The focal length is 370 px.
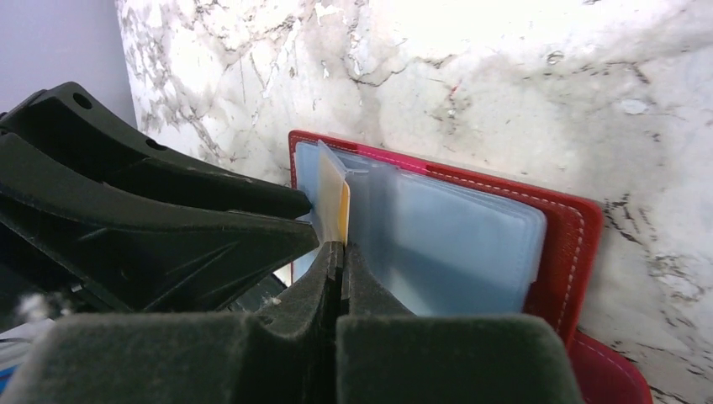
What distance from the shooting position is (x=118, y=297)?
14.3 centimetres

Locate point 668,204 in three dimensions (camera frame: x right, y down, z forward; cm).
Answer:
(7.4, 0.0, 8.6)

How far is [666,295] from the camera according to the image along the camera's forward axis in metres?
0.090

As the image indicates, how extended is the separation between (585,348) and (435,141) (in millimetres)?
81

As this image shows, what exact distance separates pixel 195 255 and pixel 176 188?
3.6cm

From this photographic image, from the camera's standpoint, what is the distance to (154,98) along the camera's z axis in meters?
0.436

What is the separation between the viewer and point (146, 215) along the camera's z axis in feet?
0.448

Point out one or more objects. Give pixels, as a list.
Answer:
- clear pocket (454, 244)

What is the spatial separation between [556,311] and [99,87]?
65.6 cm

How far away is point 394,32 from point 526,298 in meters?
0.105

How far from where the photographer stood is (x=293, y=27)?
18.7 cm

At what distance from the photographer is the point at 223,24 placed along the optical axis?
249mm

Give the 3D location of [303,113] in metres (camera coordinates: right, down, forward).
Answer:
(-0.029, -0.049, 0.197)

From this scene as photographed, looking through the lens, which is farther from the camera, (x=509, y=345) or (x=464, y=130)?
(x=464, y=130)

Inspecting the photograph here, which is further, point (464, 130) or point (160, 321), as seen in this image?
point (464, 130)

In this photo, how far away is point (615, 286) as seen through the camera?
3.88 inches

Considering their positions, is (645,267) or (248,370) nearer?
(248,370)

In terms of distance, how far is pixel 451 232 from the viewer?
12.7 centimetres
